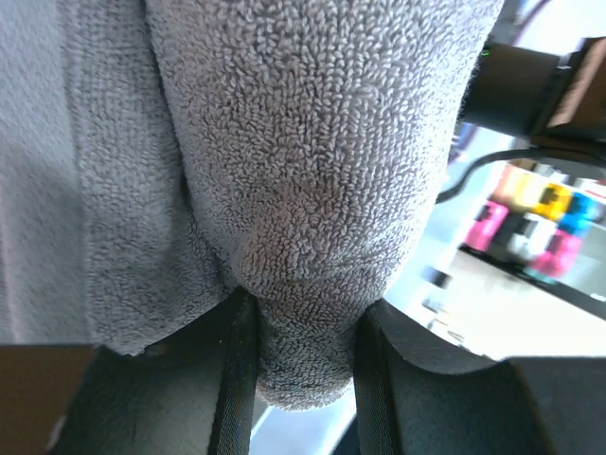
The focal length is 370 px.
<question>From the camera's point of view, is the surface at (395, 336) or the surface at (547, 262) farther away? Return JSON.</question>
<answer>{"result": "surface at (547, 262)"}</answer>
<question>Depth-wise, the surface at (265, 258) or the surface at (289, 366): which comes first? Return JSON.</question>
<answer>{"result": "surface at (265, 258)"}</answer>
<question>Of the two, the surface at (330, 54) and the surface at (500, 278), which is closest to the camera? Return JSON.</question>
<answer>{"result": "surface at (330, 54)"}</answer>
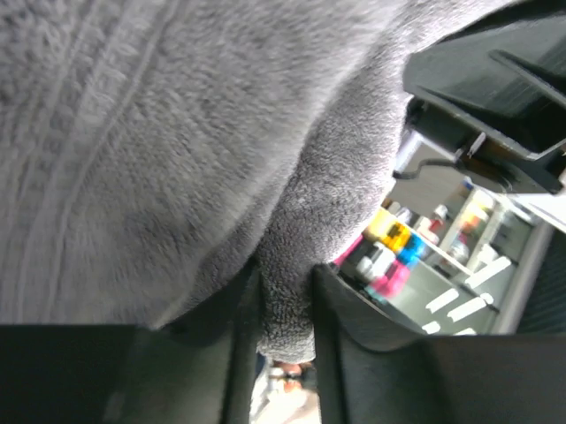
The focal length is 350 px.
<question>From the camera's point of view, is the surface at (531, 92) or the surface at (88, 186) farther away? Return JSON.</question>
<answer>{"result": "surface at (531, 92)"}</answer>
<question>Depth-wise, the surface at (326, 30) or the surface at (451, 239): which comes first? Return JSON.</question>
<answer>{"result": "surface at (326, 30)"}</answer>
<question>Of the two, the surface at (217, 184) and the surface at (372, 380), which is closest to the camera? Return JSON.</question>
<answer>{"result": "surface at (372, 380)"}</answer>
